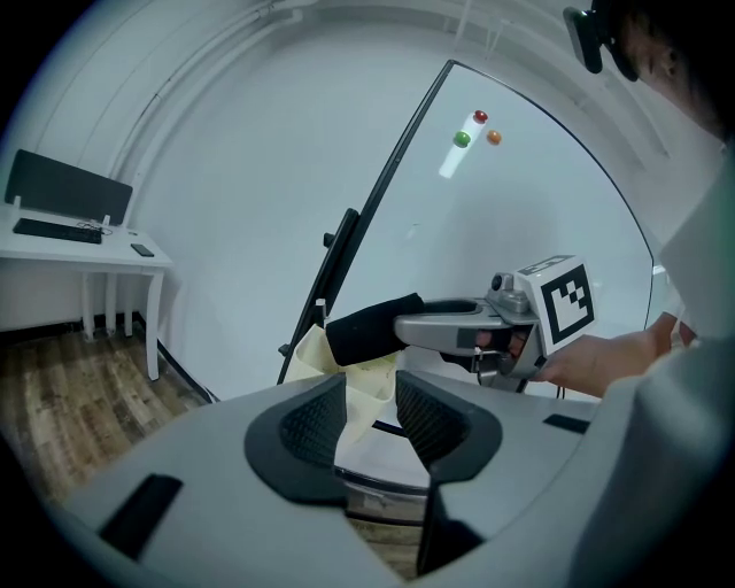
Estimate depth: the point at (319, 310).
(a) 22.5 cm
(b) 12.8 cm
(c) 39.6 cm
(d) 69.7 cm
(a) 22.5 cm
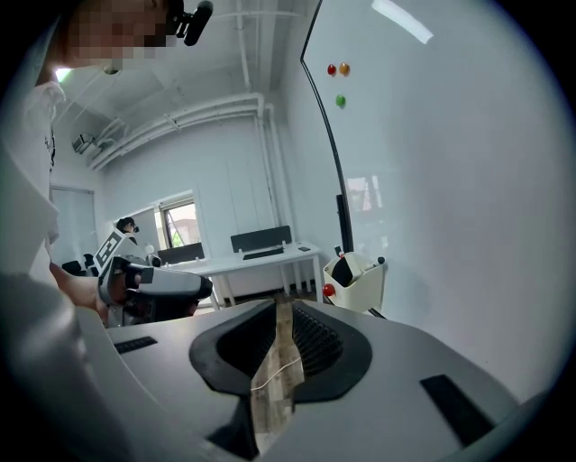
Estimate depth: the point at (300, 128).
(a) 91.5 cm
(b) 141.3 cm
(b) 141.3 cm
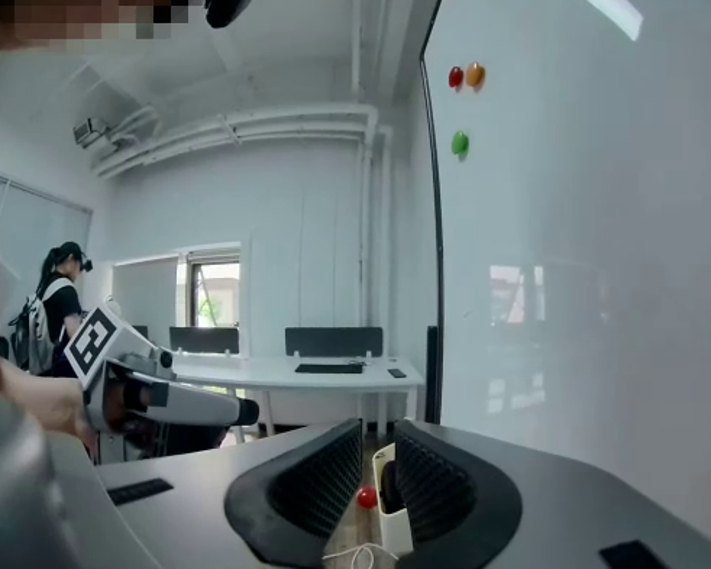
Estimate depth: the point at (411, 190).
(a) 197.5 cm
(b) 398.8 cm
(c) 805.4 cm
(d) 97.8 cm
(a) 197.5 cm
